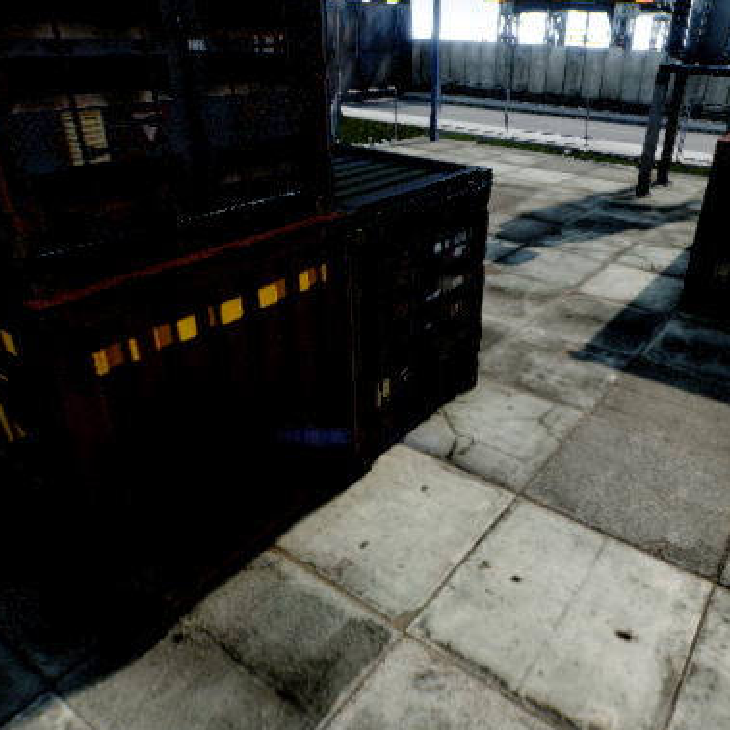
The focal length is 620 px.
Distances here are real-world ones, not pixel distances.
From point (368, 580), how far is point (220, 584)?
4.36ft

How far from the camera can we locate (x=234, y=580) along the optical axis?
583 centimetres

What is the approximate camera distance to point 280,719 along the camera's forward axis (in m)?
4.68

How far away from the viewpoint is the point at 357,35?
3794cm

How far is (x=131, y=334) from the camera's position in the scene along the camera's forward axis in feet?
14.0

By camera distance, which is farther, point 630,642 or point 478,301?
point 478,301

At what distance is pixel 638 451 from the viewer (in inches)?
282

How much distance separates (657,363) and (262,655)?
6979 millimetres

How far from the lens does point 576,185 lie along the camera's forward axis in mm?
19037

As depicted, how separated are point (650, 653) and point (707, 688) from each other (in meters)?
0.47

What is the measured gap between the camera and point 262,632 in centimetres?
533

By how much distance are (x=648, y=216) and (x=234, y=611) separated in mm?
15010

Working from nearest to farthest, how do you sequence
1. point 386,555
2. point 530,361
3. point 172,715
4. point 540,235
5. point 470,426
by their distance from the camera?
point 172,715, point 386,555, point 470,426, point 530,361, point 540,235

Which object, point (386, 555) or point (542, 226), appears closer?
point (386, 555)

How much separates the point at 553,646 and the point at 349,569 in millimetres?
1943

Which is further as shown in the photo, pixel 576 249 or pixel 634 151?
pixel 634 151

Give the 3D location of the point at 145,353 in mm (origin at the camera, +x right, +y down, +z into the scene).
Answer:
(-1457, -86, 4385)

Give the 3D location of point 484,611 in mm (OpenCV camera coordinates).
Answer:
(1063, 2150, 5355)

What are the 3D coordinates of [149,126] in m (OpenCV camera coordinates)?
(-1.37, -1.55, 4.15)

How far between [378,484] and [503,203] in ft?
41.1

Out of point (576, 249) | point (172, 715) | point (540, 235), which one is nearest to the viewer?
point (172, 715)

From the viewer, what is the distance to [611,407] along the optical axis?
801cm

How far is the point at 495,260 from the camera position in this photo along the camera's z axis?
42.8ft
